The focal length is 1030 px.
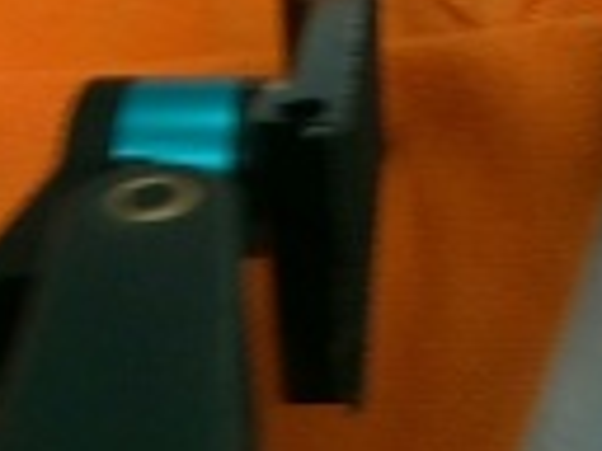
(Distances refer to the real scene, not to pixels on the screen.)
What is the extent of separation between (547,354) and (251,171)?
0.036 m

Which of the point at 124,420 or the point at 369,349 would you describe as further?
the point at 369,349

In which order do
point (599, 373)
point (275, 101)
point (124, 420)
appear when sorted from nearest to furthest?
point (124, 420) < point (275, 101) < point (599, 373)

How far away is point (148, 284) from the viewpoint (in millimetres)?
68

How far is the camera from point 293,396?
0.090 m

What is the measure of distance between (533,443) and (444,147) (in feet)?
0.101

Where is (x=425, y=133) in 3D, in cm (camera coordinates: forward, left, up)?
(10.0, -1.2, 0.9)

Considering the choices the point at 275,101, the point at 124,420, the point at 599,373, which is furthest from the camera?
the point at 599,373

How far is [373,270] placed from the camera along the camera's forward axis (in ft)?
0.306

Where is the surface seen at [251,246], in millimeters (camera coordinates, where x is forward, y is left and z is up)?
(85, 4, -2)

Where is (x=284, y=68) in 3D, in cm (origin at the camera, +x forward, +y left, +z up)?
(10.1, 0.1, 1.6)

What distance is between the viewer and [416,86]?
10.0 cm

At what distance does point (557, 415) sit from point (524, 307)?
0.015 meters

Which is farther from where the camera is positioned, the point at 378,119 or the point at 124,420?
the point at 378,119

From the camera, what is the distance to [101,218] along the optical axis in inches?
2.93

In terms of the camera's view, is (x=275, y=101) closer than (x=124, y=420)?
No

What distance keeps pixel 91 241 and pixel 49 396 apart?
0.014 metres

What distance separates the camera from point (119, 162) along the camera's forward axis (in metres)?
0.084

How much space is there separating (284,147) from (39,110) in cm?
3.9

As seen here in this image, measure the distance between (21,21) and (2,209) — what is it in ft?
0.072

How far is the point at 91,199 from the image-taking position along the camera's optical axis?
77mm

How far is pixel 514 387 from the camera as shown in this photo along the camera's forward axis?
97 mm

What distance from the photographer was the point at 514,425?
0.100m
